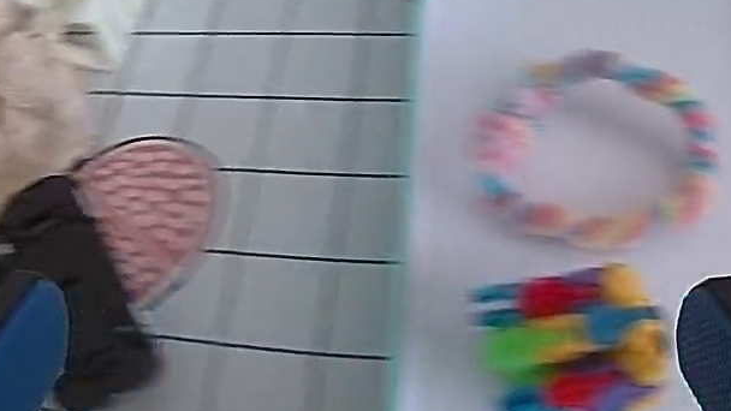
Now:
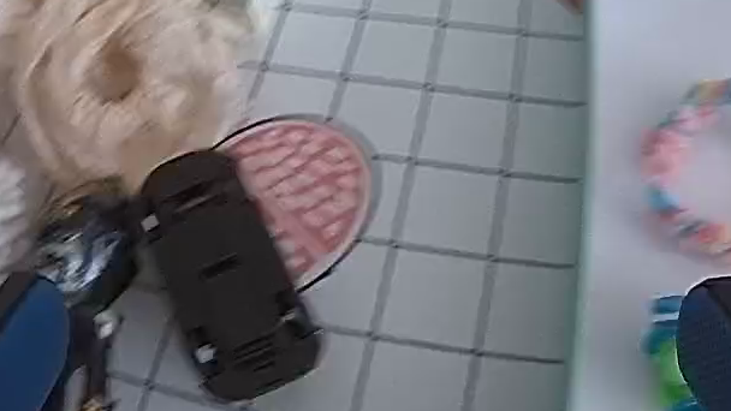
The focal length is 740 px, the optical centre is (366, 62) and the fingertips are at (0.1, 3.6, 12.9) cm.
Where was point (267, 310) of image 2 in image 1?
[104, 324]
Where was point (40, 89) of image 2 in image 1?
out of view
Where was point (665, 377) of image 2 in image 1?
[497, 367]
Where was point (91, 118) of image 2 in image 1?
out of view
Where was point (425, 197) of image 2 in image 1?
[266, 205]
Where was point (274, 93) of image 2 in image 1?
[129, 116]
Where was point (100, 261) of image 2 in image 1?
out of view
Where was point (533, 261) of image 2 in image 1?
[371, 259]
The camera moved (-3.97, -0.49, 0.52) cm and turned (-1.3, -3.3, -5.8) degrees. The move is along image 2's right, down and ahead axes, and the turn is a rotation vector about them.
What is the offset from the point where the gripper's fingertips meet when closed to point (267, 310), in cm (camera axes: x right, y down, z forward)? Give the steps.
Same point in image 1: (104, 324)
Lens distortion: too large to triangulate
Depth ≈ 17.8 cm
Right of the camera ≈ -2.5 cm
Down from the camera ≈ 6.3 cm
Offset = (right, down, depth) − fingertips = (-2.5, 6.3, 17.8) − (0.1, 3.6, 12.9) = (-2.6, 2.7, 4.9) cm
Between the fingers? no
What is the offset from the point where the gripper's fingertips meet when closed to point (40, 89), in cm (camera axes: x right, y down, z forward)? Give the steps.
Same point in image 1: out of view, so can't triangulate
Depth ≈ 20.6 cm
Right of the camera ≈ -9.7 cm
Down from the camera ≈ 0.8 cm
Offset = (right, down, depth) − fingertips = (-9.7, 0.8, 20.6) − (0.1, 3.6, 12.9) = (-9.8, -2.8, 7.7) cm
Between the fingers? no
